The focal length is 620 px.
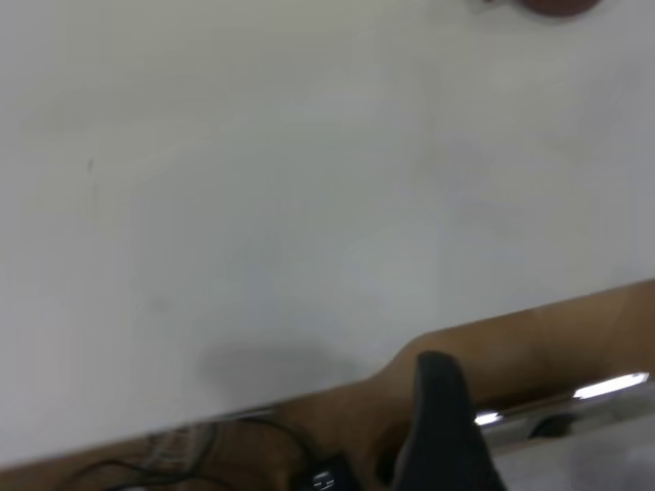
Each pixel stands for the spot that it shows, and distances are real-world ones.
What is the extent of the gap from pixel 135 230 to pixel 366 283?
0.651 ft

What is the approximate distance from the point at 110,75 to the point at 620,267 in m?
0.460

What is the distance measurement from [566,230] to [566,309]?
6.6 centimetres

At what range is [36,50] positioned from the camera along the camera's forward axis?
1.779ft

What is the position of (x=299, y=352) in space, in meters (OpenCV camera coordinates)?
(-0.029, 0.082, 0.517)

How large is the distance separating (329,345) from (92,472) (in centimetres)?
21.4

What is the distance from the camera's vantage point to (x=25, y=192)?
52.9 centimetres

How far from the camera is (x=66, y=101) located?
1.764 feet

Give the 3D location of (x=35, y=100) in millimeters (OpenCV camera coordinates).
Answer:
(-254, -130, 538)

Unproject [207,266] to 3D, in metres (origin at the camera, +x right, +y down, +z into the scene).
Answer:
(-0.106, 0.011, 0.524)

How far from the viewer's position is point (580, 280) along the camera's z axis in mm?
524

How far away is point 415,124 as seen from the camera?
1.763 feet

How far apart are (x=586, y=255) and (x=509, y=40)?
196 mm

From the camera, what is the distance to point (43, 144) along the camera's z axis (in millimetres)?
534

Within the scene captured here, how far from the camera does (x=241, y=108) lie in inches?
21.19

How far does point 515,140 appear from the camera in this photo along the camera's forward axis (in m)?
0.536

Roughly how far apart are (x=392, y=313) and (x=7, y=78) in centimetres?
38.4

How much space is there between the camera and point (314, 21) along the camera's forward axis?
0.546m
